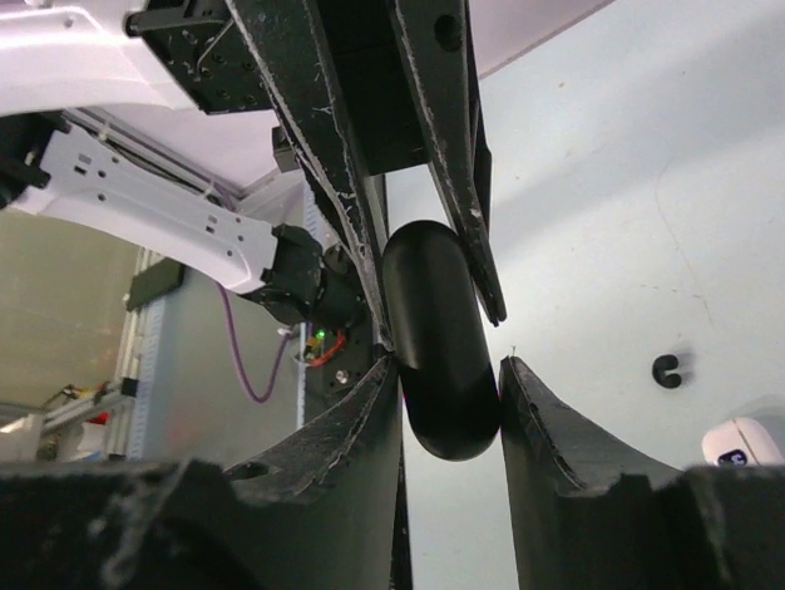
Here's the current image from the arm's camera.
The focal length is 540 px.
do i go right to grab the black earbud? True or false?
True.
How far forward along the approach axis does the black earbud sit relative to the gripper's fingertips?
152 mm.
